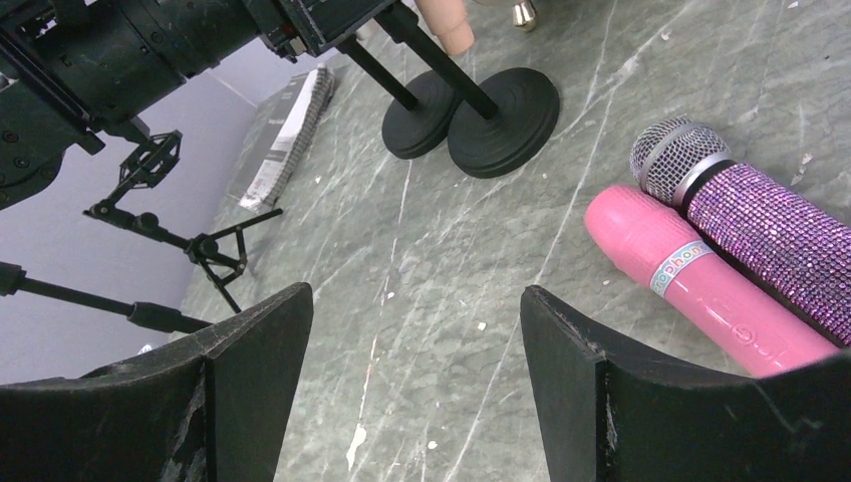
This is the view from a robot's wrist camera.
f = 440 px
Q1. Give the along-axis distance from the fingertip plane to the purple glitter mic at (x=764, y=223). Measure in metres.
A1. 0.059 m ahead.

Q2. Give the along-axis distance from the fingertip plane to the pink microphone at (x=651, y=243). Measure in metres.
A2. 0.069 m ahead.

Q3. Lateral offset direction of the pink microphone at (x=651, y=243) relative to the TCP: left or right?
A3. My answer: right.

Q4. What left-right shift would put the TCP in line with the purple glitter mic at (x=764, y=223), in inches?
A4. 6.5 in to the right to line up with the purple glitter mic at (x=764, y=223).

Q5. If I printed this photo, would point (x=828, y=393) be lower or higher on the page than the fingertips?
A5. Point (x=828, y=393) is lower in the photo.

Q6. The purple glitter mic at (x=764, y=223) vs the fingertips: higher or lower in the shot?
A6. In the shot, the purple glitter mic at (x=764, y=223) appears higher than the fingertips.

